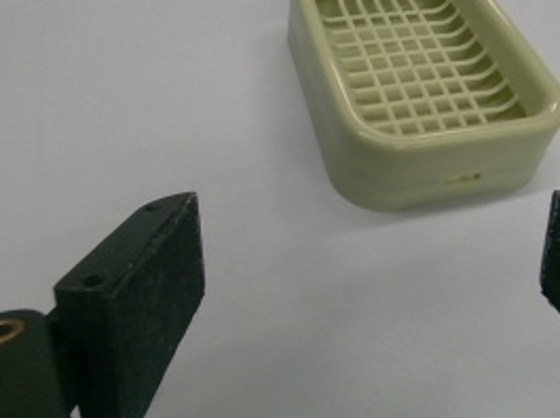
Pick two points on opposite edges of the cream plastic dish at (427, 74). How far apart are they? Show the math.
Physical size: about 9.0 cm
Edges: (306, 93), (532, 53)
Size in pixels = sqrt((532 - 306)^2 + (93 - 53)^2) = 230 px
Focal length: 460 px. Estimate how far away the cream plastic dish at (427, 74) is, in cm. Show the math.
Depth = focal length * physical size / size in pixels = 460 * 9.0 / 230 = 18.0 cm
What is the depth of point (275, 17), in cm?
23.6
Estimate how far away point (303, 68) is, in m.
0.199
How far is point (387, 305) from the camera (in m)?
0.148
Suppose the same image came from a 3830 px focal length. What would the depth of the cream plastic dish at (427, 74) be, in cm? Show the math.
Depth = focal length * physical size / size in pixels = 3830 * 9.0 / 230 = 149.9 cm
